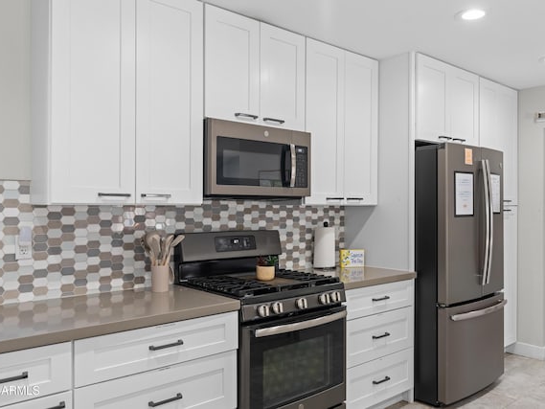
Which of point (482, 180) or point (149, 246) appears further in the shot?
point (482, 180)

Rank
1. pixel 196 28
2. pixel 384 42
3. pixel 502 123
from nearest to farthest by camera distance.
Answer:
pixel 196 28 < pixel 384 42 < pixel 502 123

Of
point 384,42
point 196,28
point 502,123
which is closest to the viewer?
point 196,28

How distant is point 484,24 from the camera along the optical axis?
2.83m

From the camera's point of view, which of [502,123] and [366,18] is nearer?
[366,18]

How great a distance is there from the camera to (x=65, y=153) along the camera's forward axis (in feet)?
6.75

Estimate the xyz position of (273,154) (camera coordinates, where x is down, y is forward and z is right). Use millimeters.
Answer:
(-287, 2762, 6)

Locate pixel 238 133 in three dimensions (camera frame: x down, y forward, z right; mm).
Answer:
(-382, 2586, -185)

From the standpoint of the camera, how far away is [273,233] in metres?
3.15

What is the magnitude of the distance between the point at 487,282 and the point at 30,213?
2.98 m

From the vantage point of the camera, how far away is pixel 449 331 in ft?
10.5

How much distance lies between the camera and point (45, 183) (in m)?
2.05

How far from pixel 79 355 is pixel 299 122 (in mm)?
1827

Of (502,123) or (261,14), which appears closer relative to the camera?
(261,14)

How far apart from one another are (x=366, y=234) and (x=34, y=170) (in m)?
2.30

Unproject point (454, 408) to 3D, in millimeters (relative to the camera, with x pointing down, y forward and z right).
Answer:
(1375, 3221, 1227)

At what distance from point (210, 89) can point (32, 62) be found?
2.75ft

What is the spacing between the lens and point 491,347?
3529mm

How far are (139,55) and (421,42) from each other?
1.87 meters

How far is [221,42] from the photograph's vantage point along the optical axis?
2.58 meters

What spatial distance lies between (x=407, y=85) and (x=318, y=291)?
64.7 inches

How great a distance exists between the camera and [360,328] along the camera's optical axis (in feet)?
9.54

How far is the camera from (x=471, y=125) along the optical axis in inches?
150
